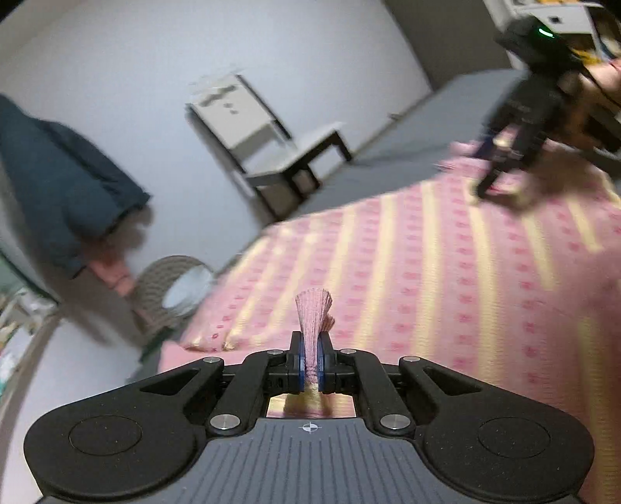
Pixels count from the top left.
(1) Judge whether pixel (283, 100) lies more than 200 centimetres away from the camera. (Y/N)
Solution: N
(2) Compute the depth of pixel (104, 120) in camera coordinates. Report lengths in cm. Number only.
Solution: 98.2
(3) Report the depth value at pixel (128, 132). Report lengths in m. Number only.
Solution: 1.071
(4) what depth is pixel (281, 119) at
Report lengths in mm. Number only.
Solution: 1454
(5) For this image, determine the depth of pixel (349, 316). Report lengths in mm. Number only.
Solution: 204
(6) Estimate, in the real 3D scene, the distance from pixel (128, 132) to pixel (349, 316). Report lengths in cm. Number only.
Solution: 142.1
